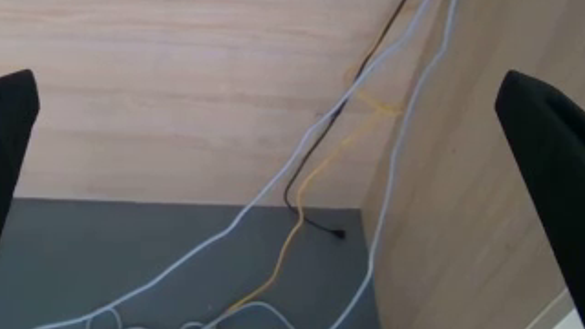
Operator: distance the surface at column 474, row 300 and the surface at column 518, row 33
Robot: That's roughly 0.340m.
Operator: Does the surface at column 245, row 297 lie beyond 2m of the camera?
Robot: No
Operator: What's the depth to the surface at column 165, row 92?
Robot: It's about 1.030m away.
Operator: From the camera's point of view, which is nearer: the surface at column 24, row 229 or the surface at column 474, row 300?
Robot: The surface at column 474, row 300 is nearer.
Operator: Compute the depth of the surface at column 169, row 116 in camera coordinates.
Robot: I'd estimate 1.075m.
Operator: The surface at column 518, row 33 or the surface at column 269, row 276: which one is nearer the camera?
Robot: Looks like the surface at column 518, row 33.
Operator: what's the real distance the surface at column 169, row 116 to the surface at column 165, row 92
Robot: Around 0.058m, point to point.
